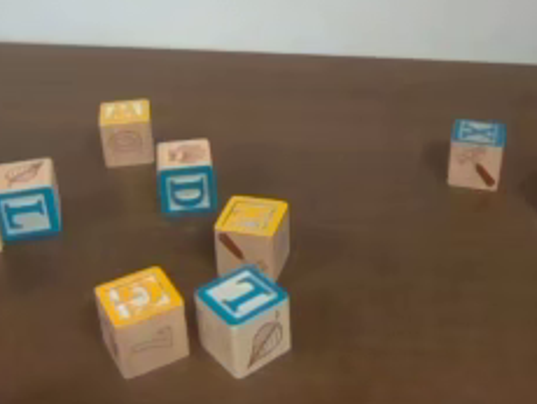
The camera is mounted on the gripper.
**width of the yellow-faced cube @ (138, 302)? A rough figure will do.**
3 cm

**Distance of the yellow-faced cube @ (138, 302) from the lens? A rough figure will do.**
32 cm

